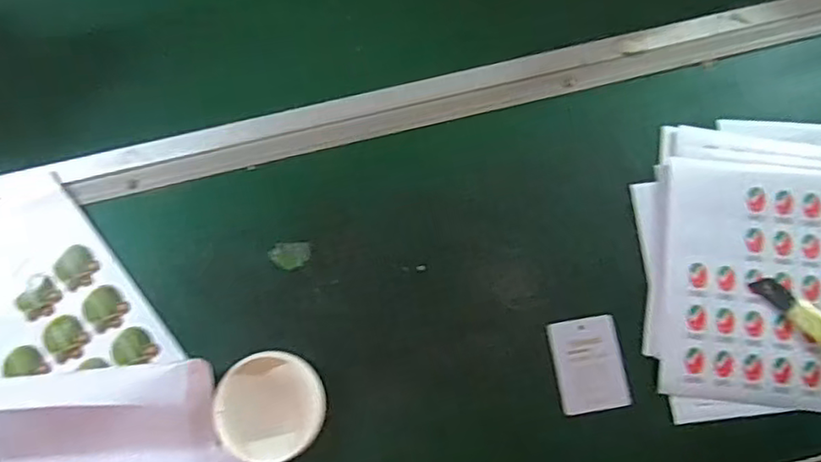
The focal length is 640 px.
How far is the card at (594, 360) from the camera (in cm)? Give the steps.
Edge pixels: (579, 318), (598, 413)
Actual span: about 7.4 cm
Apparent span = sqrt((598 - 579)^2 + (413 - 318)^2) = 97 px
Distance from the camera = focal length * actual span / apparent span = 640 * 7.4 / 97 = 48.8 cm
